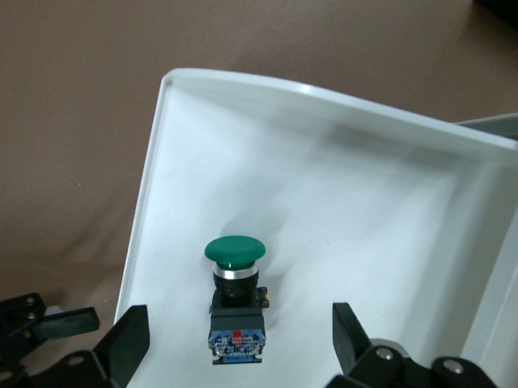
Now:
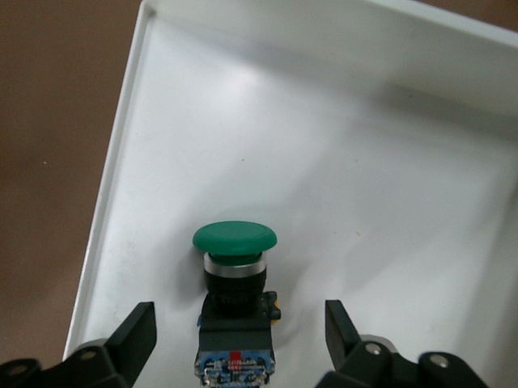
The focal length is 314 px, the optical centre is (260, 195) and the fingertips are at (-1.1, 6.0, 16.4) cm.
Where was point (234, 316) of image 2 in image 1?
[235, 305]
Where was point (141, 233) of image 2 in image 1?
[165, 245]
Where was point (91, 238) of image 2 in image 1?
[129, 250]
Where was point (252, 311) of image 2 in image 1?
[249, 302]
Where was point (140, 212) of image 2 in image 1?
[164, 230]
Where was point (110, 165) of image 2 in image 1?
[141, 197]
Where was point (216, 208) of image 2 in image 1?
[221, 225]
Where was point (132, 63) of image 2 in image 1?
[156, 120]
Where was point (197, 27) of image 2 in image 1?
[203, 91]
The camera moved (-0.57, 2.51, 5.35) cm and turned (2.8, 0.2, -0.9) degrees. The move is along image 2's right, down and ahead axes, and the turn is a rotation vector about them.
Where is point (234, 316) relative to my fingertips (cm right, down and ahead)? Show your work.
Match in image 1: (235, 305)
Lens distortion: small
With the camera's turn undone = (235, 305) rotated by (-2.8, -0.2, 0.9) degrees = (232, 322)
Shift in y = 322 - 316 = 6 px, too small to triangulate
Depth ≈ 14.6 cm
Right of the camera = (x - centre x) × depth / focal length = (234 - 260) × 14.6 / 314 = -1.2 cm
Down from the camera = (y - centre y) × depth / focal length = (316 - 195) × 14.6 / 314 = 5.6 cm
Offset = (right, down, depth) - fingertips = (-1.2, 5.6, 14.6) - (-1.1, 6.0, 16.4) = (-0.1, -0.4, -1.8) cm
Would closing now pinch that exact spot? yes
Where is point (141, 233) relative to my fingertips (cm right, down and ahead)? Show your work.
Match in image 1: (165, 245)
Lens distortion: small
With the camera's turn undone = (165, 245) rotated by (-2.8, -0.2, 0.9) degrees = (162, 259)
Shift in y = 259 - 233 = 26 px
Pixels from centre = 259 - 195 = 64 px
Depth = (focal length × move down - pixels from centre × move ahead) / shift = (314 × 2.51 - 64 × 5.35) / 26 = (788.14 - 342.4) / 26 = 445.74 / 26 = 17.1 cm
Right of the camera = (x - centre x) × depth / focal length = (141 - 260) × 17.1 / 314 = -6.5 cm
Down from the camera = (y - centre y) × depth / focal length = (233 - 195) × 17.1 / 314 = 2.1 cm
Offset = (right, down, depth) - fingertips = (-6.5, 2.1, 17.1) - (-1.1, 6.0, 16.4) = (-5.4, -3.9, 0.7) cm
Would closing now pinch that exact spot? no
